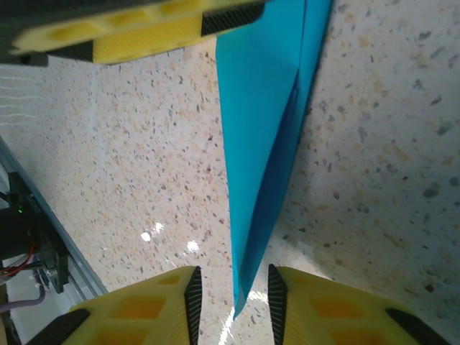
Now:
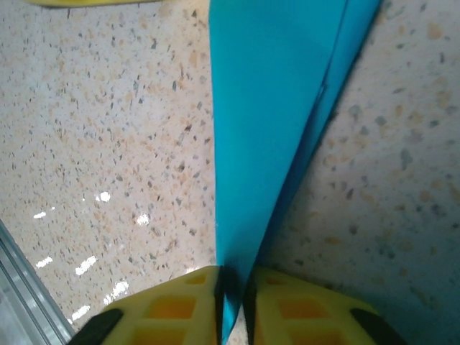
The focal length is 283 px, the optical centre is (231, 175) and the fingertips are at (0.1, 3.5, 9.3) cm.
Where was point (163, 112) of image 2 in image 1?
[191, 129]
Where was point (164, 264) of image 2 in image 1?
[202, 253]
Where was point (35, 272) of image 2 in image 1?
[101, 282]
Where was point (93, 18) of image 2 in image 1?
[137, 69]
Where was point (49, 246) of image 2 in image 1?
[112, 256]
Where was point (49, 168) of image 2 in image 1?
[109, 189]
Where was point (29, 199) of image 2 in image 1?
[94, 218]
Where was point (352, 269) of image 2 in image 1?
[341, 228]
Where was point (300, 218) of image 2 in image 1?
[297, 193]
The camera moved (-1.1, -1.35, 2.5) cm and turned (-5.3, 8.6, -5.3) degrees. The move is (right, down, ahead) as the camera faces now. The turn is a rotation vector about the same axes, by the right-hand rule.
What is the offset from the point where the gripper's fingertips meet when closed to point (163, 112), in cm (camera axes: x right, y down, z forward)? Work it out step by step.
Match in image 1: (191, 129)
Lens distortion: small
Corrected for the turn = (191, 129) rotated by (5.3, -8.6, 5.3) degrees = (151, 94)
Disparity in y = 94 - 112 = -18 px
Pixels from centre = 94 - 175 = -81 px
Depth = (focal length * move down - pixels from centre * move ahead) / disparity = (283 * (-1.35) - (-81) * 2.5) / (-18) = (-382.05 - (-202.5)) / (-18) = -179.55 / (-18) = 10.0 cm
Right of the camera = (x - centre x) * depth / focal length = (163 - 231) * 10.0 / 283 = -2.4 cm
Down from the camera = (y - centre y) * depth / focal length = (112 - 175) * 10.0 / 283 = -2.2 cm
From the fingertips = (right, down, depth) - fingertips = (-2.4, -2.2, 10.0) - (0.1, 3.5, 9.3) = (-2.5, -5.7, 0.7) cm
Between the fingers? no
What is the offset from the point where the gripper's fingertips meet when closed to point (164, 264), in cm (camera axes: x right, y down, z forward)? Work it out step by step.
Match in image 1: (202, 253)
Lens distortion: small
Corrected for the turn = (202, 253) rotated by (5.3, -8.6, 5.3) degrees = (153, 222)
Disparity in y = 222 - 264 = -42 px
Pixels from centre = 222 - 175 = 47 px
Depth = (focal length * move down - pixels from centre * move ahead) / disparity = (283 * (-1.35) - 47 * 2.5) / (-42) = (-382.05 - 117.5) / (-42) = -499.55 / (-42) = 11.9 cm
Right of the camera = (x - centre x) * depth / focal length = (164 - 231) * 11.9 / 283 = -2.8 cm
Down from the camera = (y - centre y) * depth / focal length = (264 - 175) * 11.9 / 283 = 3.7 cm
From the fingertips = (right, down, depth) - fingertips = (-2.8, 3.7, 11.9) - (0.1, 3.5, 9.3) = (-2.9, 0.2, 2.6) cm
Between the fingers? no
